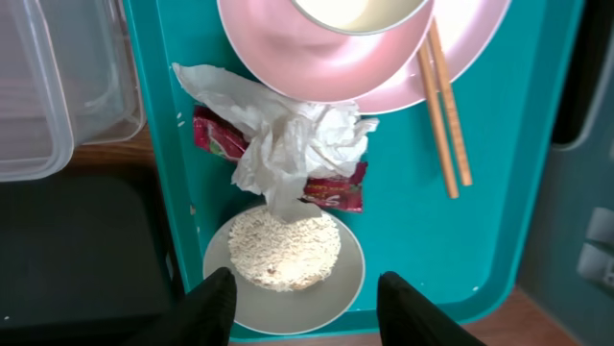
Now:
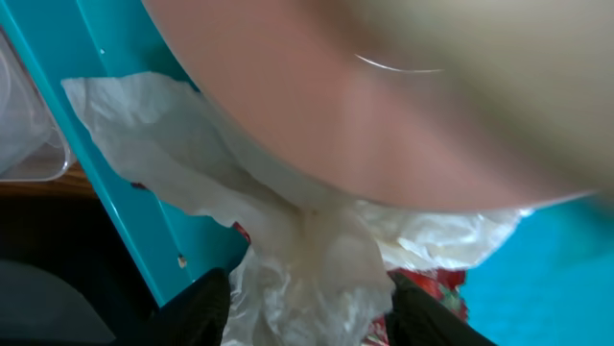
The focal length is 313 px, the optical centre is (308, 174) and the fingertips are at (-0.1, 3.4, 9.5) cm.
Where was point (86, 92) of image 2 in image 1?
[180, 69]
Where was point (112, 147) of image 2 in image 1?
[190, 91]
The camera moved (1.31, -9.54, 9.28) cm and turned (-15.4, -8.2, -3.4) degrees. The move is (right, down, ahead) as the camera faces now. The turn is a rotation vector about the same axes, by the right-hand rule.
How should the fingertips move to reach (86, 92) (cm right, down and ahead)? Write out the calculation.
Match in image 1: (180, 69)
Lens distortion: small
Corrected for the turn = (180, 69) rotated by (15.4, 8.2, 3.4) degrees = (225, -36)
Shift in x = 225 − 86 = 139 px
Pixels from centre = 225 − 308 = -83 px
Depth = (focal length × move right − pixels from centre × move ahead) ÷ shift = (313 × 1.31 − (-83) × 9.28) ÷ 139 = (410.03 − (-770.24)) ÷ 139 = 1180.27 ÷ 139 = 8.5 cm
Right of the camera = (x − centre x) × depth ÷ focal length = (86 − 308) × 8.5 ÷ 313 = -6.0 cm
Down from the camera = (y − centre y) × depth ÷ focal length = (92 − 174) × 8.5 ÷ 313 = -2.2 cm
Offset = (right, down, depth) − fingertips = (-6.0, -2.2, 8.5) − (-0.1, 3.4, 9.5) = (-5.9, -5.6, -1.0) cm
If I closed now, would that point be between the fingertips? no
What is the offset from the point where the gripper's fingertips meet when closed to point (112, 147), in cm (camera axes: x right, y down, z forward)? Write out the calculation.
Match in image 1: (190, 91)
Lens distortion: small
Corrected for the turn = (190, 91) rotated by (15.4, 8.2, 3.4) degrees = (236, -9)
Shift in y = -9 − 147 = -156 px
Pixels from centre = -9 − 174 = -183 px
Depth = (focal length × move down − pixels from centre × move ahead) ÷ shift = (313 × (-9.54) − (-183) × 9.28) ÷ (-156) = (-2986.02 − (-1698.24)) ÷ (-156) = -1287.78 ÷ (-156) = 8.3 cm
Right of the camera = (x − centre x) × depth ÷ focal length = (112 − 308) × 8.3 ÷ 313 = -5.2 cm
Down from the camera = (y − centre y) × depth ÷ focal length = (147 − 174) × 8.3 ÷ 313 = -0.7 cm
Offset = (right, down, depth) − fingertips = (-5.2, -0.7, 8.3) − (-0.1, 3.4, 9.5) = (-5.1, -4.1, -1.2) cm
If I closed now, would that point be between the fingertips? no
